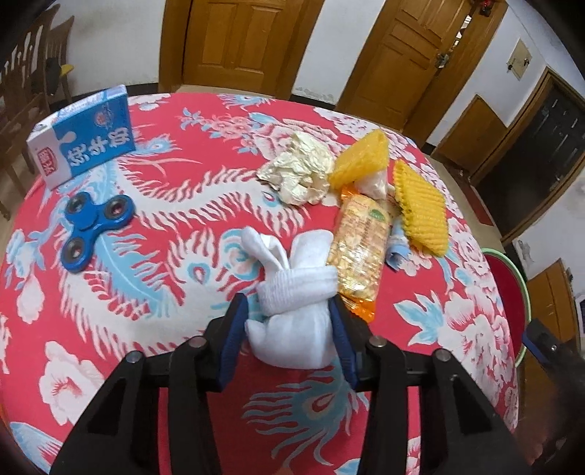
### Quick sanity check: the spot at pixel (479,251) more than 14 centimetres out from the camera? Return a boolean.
true

